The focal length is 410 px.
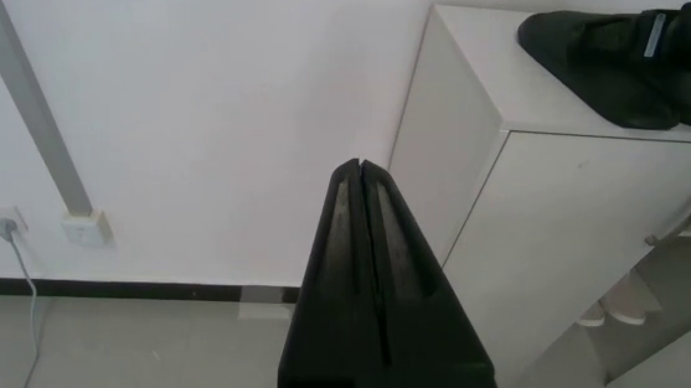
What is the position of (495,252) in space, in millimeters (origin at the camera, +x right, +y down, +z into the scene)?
(158, 62, 435)

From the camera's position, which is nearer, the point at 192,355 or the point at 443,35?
the point at 443,35

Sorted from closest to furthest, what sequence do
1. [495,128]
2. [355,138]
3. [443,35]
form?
1. [495,128]
2. [443,35]
3. [355,138]

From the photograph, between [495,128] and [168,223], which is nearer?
[495,128]

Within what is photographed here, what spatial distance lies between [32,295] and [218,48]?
0.749m

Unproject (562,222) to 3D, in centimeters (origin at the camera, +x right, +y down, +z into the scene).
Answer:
(21.6, 2.8, 41.3)

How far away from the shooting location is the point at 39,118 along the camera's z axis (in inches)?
22.46

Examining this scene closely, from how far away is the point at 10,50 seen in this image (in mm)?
504

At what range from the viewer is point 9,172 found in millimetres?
643

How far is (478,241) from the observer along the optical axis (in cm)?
41.8

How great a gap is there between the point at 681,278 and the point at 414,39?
23.23 inches

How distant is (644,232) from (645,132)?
0.158 meters

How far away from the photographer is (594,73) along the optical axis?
0.370m

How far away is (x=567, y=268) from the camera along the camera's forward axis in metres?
0.478

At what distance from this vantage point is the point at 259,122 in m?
0.622

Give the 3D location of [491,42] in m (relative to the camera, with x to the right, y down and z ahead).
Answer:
(0.154, -0.161, 0.433)

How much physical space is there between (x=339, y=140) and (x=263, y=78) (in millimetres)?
156

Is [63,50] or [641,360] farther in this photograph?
[641,360]

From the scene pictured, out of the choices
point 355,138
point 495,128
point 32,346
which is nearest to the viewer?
point 495,128

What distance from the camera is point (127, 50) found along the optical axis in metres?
0.529

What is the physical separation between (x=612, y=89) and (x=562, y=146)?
7.2 cm

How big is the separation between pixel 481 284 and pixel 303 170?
13.67 inches

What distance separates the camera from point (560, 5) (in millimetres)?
552
